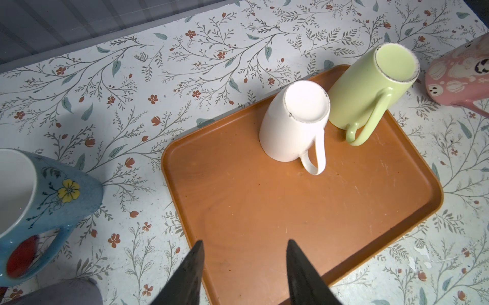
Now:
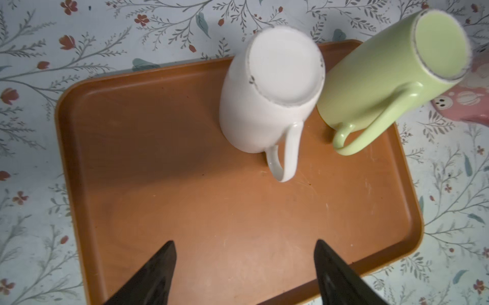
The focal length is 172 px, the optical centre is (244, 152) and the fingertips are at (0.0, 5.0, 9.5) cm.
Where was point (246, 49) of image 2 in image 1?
[282, 98]
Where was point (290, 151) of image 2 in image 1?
[319, 152]
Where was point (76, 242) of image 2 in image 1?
[189, 247]
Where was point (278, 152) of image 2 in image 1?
[309, 156]
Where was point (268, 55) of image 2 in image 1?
[295, 98]
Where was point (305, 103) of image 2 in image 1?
[322, 118]
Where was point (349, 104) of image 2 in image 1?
[350, 109]
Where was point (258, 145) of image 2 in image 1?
[296, 154]
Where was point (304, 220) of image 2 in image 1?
[341, 202]
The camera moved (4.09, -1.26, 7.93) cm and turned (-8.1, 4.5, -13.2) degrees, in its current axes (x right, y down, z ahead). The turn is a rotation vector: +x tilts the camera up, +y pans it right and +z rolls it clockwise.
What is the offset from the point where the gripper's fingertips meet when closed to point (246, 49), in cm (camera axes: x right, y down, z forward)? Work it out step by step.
In image 1: (282, 98)
Lens distortion: small
Corrected for the turn = (282, 98) rotated by (8.1, -4.5, 13.2) degrees = (284, 80)
Shift in x = 284 − 246 = 38 px
Pixels from centre = 284 − 244 = 40 px
Depth = (focal length × move right − pixels from centre × move ahead) ÷ shift = (172 × 4.09 − 40 × 7.93) ÷ 38 = (703.48 − 317.2) ÷ 38 = 386.28 ÷ 38 = 10.2 cm
Right of the camera ≈ 0.1 cm
Down from the camera ≈ -5.7 cm
From the fingertips = (right, down, depth) − fingertips = (0.1, -5.7, 10.2) − (0.0, 5.0, 9.5) = (0.1, -10.7, 0.7) cm
Would the fingertips close on that exact spot? no
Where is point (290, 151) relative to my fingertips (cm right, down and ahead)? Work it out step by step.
In image 1: (319, 152)
Lens distortion: small
Corrected for the turn = (319, 152) rotated by (8.1, -4.5, 13.2) degrees = (305, 143)
Shift in x = 305 − 290 = 15 px
Pixels from centre = 305 − 244 = 61 px
Depth = (focal length × move right − pixels from centre × move ahead) ÷ shift = (172 × 4.09 − 61 × 7.93) ÷ 15 = (703.48 − 483.73) ÷ 15 = 219.75 ÷ 15 = 14.7 cm
Right of the camera = (x − centre x) × depth ÷ focal length = (290 − 244) × 14.7 ÷ 172 = 3.9 cm
Down from the camera = (y − centre y) × depth ÷ focal length = (151 − 152) × 14.7 ÷ 172 = -0.1 cm
From the fingertips = (right, down, depth) − fingertips = (3.9, -0.1, 14.7) − (0.0, 5.0, 9.5) = (3.9, -5.1, 5.2) cm
Would the fingertips close on that exact spot? no
